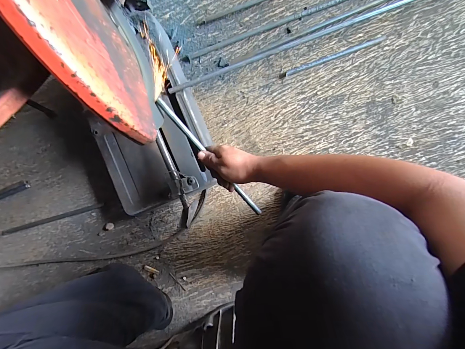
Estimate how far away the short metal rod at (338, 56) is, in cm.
56.7
